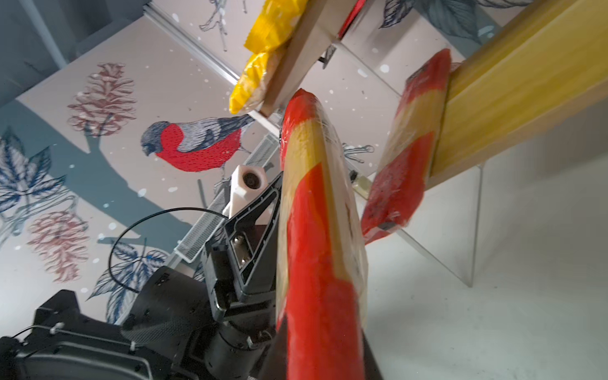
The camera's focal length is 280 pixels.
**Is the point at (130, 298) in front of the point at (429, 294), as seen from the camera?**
No.

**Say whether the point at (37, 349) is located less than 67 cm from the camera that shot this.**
Yes.

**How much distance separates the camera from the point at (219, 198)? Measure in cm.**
Approximately 86.3 cm.

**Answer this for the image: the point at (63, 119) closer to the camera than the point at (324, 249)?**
No.

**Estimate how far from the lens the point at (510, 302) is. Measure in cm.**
Approximately 30.1 cm.

